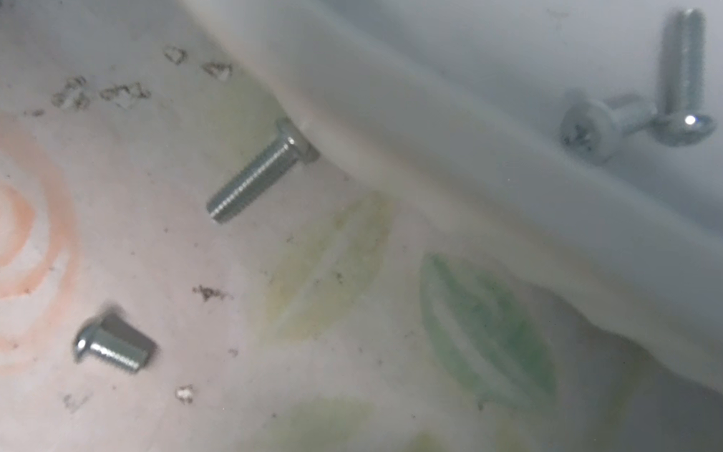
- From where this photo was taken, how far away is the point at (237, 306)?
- Around 9.7 cm
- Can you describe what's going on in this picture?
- Four silvery screws are in view, two lying on a pale surface decorated with leaves and orange curves, and two inside a whitish container at the upper right. The surface also has some dark specks and small worn-looking marks, and the picture is a bit blurry.
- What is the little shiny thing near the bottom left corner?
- It's a short silver screw with a rounded head, lying on its side.
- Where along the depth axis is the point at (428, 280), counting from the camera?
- Around 10.3 cm
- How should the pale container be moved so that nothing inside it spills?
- Keep it level and move it slowly, since the pieces inside are loose and could roll or slide.
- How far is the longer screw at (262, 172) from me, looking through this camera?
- Around 9.9 cm
